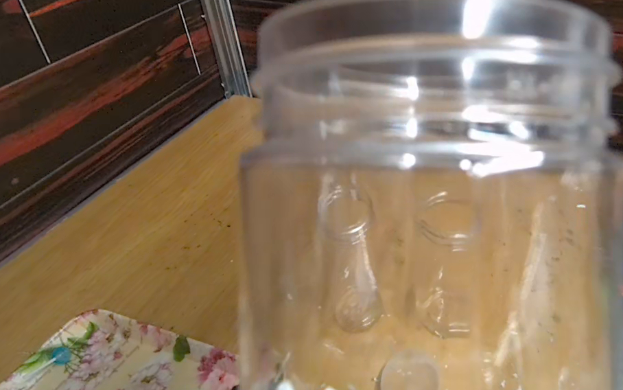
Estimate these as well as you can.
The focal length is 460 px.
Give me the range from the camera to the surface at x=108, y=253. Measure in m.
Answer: 0.584m.
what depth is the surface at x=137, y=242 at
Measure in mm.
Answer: 589mm.
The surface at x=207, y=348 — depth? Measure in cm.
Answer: 44.7cm.
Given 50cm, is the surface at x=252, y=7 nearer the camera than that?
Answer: Nope.
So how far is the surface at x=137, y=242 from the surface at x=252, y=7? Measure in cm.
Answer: 40.8cm.
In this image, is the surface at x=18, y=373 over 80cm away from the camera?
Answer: Nope.
